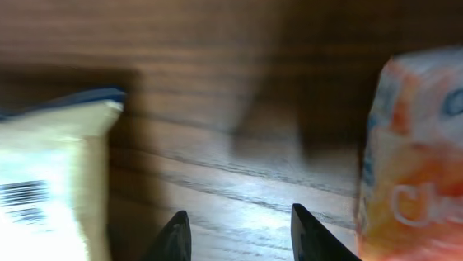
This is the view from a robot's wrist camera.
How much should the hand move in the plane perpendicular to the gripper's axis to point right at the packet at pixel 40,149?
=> 2.9 inches to the left / 0.9 inches up
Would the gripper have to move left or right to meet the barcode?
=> left
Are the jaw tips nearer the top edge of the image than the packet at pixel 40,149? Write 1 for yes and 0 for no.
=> 0
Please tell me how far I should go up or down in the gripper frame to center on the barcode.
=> 0.3 inches up
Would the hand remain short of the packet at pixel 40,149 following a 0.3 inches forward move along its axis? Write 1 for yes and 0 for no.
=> 1
